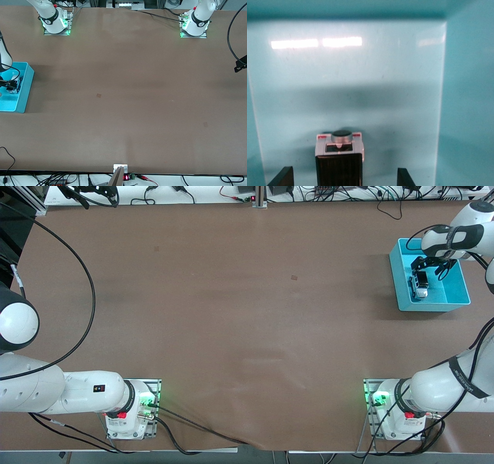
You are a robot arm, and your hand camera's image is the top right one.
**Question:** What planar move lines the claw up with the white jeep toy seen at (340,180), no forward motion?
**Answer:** 0.6 cm to the left, then 0.6 cm down.

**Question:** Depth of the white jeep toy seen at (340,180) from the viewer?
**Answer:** Approx. 16.2 cm.

